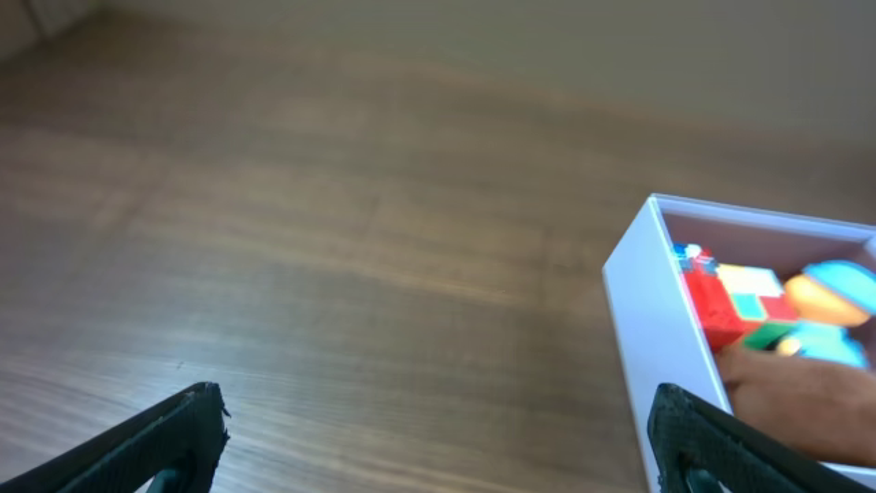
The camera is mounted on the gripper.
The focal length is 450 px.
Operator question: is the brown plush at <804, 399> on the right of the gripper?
Yes
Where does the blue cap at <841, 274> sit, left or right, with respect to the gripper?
right
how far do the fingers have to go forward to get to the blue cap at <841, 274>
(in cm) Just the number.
21.5
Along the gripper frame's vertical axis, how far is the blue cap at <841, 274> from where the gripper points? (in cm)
down: 9.0
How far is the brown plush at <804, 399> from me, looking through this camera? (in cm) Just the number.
25.9
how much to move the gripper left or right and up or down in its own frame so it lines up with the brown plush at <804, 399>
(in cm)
right: 21.6 and down: 12.2
